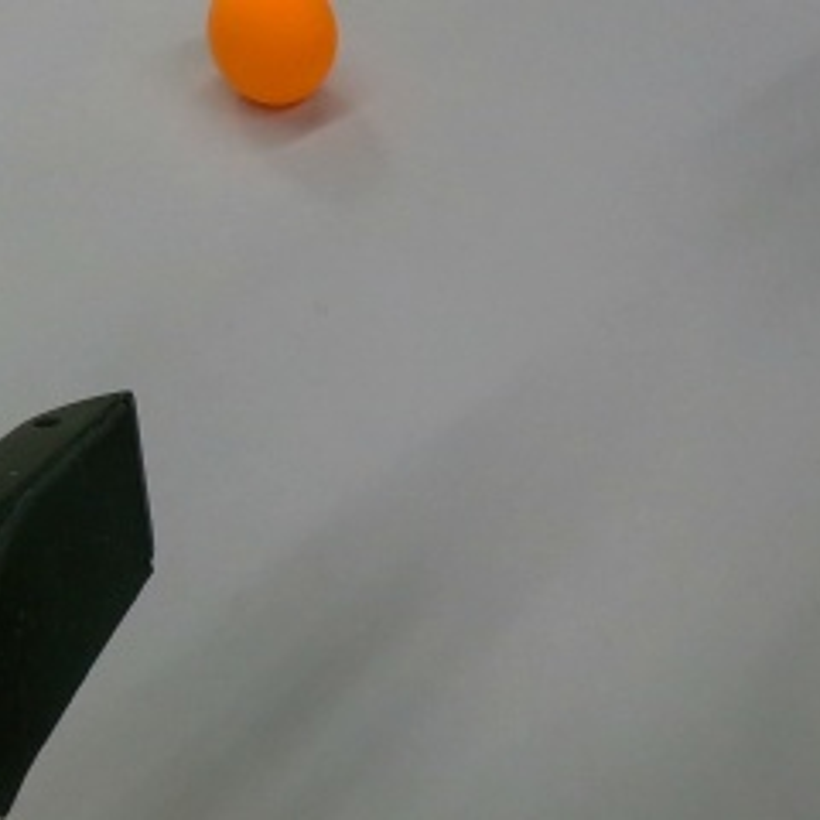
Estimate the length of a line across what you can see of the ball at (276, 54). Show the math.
True span: about 3.7 cm
Opposite edges: (213, 54), (336, 54)
Apparent span = 336 - 213 = 123 px
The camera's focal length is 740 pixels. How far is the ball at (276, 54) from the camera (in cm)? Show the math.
Depth = focal length * true span / apparent span = 740 * 3.7 / 123 = 22.3 cm
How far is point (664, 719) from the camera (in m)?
0.160
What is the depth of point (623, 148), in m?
0.261
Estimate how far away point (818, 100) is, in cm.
29.2
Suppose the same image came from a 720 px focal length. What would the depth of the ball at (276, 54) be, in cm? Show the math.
Depth = focal length * true span / apparent span = 720 * 3.7 / 123 = 21.7 cm
